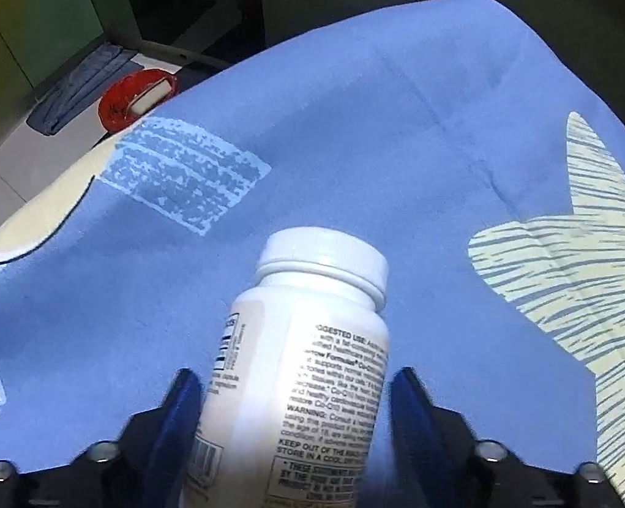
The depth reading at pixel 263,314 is 8.3 cm.
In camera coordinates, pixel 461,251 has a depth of 13.6 cm.
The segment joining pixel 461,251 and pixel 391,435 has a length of 7.2 cm.
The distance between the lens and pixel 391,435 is 10.9 cm.
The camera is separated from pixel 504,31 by 18.6 cm.
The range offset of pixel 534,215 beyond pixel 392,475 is 4.3 cm.
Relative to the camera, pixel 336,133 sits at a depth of 14.5 cm.
